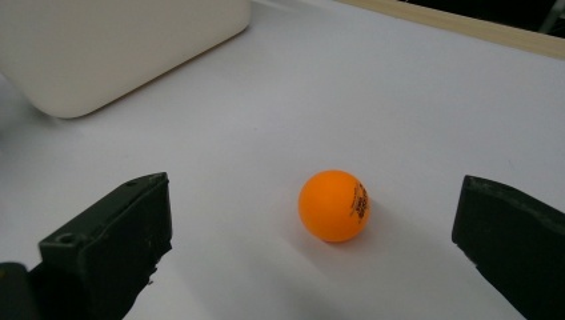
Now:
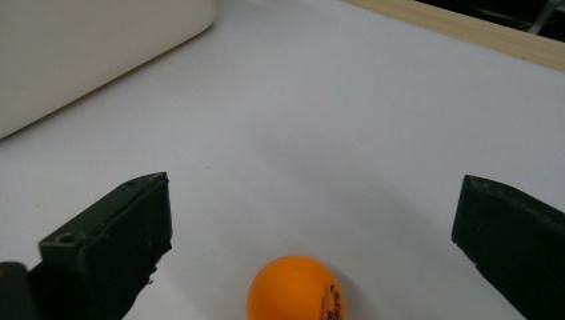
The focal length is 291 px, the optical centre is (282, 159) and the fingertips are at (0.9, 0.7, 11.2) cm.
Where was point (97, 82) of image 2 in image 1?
[162, 69]
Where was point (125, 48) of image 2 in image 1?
[184, 42]
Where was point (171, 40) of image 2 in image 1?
[217, 37]
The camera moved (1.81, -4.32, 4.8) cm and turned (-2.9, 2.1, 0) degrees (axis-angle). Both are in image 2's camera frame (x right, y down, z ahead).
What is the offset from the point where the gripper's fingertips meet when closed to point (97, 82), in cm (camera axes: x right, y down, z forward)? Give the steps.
In image 1: (162, 69)
Lens distortion: small
Corrected for the turn = (162, 69) rotated by (2.9, -2.1, 0) degrees = (147, 51)
Disparity in x = 147 - 97 = 50 px
Pixels from centre = 147 - 282 = -135 px
Depth = (focal length * move right - pixels from centre * move ahead) / disparity = (291 * 1.81 - (-135) * 4.8) / 50 = (526.71 - (-648)) / 50 = 1174.71 / 50 = 23.5 cm
Right of the camera: about -15.0 cm
Down from the camera: about -6.4 cm
Offset = (right, down, depth) - fingertips = (-15.0, -6.4, 23.5) - (0.9, 0.7, 11.2) = (-15.9, -7.1, 12.3) cm
Between the fingers? no
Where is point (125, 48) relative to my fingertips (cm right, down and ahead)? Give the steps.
In image 1: (184, 42)
Lens distortion: small
Corrected for the turn = (184, 42) rotated by (2.9, -2.1, 0) degrees = (170, 23)
Disparity in x = 170 - 125 = 45 px
Pixels from centre = 170 - 282 = -112 px
Depth = (focal length * move right - pixels from centre * move ahead) / disparity = (291 * 1.81 - (-112) * 4.8) / 45 = (526.71 - (-537.6)) / 45 = 1064.31 / 45 = 23.7 cm
Right of the camera = (x - centre x) * depth / focal length = (125 - 282) * 23.7 / 291 = -12.8 cm
Down from the camera = (y - centre y) * depth / focal length = (48 - 159) * 23.7 / 291 = -9.0 cm
Offset = (right, down, depth) - fingertips = (-12.8, -9.0, 23.7) - (0.9, 0.7, 11.2) = (-13.7, -9.7, 12.5) cm
Between the fingers? no
